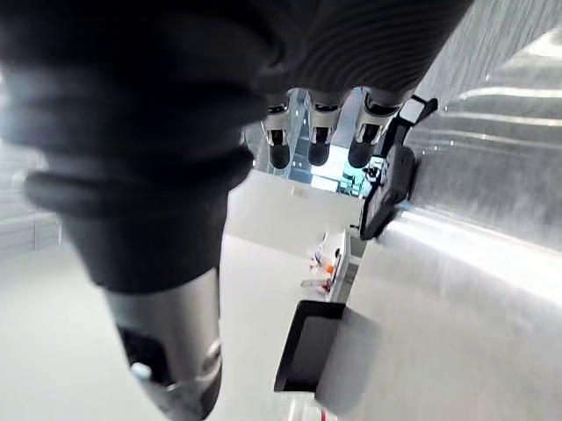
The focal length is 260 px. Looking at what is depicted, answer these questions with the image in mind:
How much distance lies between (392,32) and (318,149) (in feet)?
0.365

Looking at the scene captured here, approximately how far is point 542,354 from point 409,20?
6.15 inches

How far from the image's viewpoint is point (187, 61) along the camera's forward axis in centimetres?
4.5

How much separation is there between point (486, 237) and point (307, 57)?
0.191 meters

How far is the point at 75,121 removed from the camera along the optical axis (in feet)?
0.146

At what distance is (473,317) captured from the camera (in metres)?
0.181

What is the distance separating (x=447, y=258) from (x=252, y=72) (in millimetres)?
249

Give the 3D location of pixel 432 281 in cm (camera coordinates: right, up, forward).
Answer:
(15.1, -5.9, 25.4)

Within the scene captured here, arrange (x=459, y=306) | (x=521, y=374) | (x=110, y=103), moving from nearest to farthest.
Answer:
(x=110, y=103) → (x=521, y=374) → (x=459, y=306)

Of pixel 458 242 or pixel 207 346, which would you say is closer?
pixel 207 346

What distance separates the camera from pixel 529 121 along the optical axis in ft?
0.562

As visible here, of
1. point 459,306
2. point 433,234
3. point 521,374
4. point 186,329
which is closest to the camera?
point 186,329

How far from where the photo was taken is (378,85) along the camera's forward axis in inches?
3.49

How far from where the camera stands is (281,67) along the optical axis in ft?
0.221

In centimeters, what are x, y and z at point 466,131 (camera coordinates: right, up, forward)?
(18.8, 8.7, 25.9)

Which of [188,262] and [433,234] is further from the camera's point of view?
[433,234]

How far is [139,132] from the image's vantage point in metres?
0.046

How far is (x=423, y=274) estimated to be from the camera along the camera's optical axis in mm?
275

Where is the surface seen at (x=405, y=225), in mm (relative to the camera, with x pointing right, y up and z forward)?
(183, -8, 371)

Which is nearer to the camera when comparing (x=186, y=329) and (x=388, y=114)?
(x=186, y=329)

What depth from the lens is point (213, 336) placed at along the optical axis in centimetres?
7.3

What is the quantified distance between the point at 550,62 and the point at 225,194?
0.785 feet

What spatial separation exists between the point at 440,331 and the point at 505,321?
0.251ft
